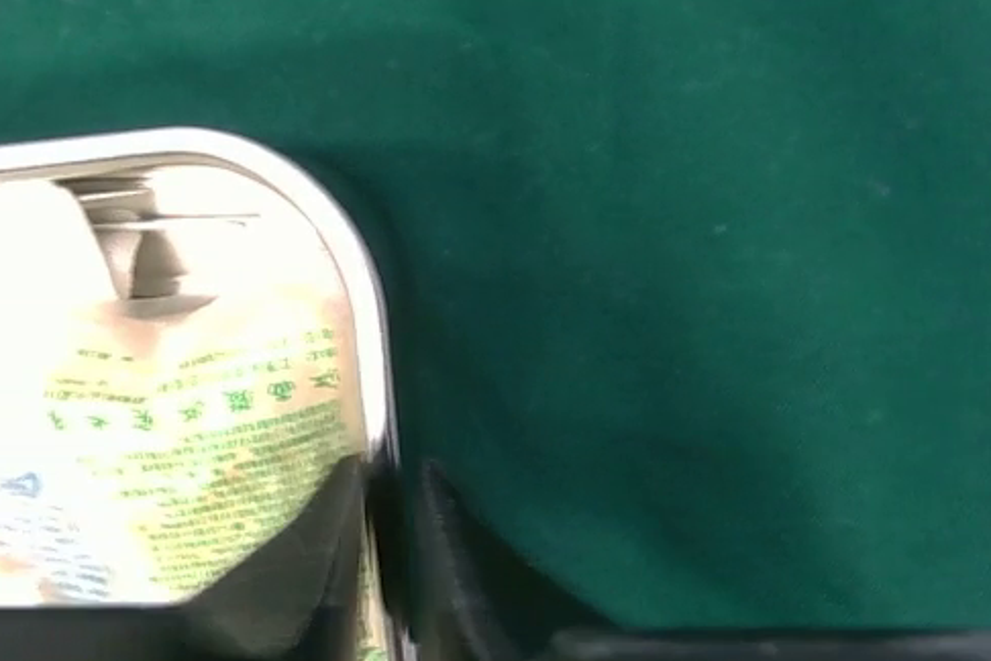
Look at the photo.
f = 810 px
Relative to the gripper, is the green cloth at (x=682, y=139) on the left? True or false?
false
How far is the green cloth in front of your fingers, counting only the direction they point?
1.5 inches more.
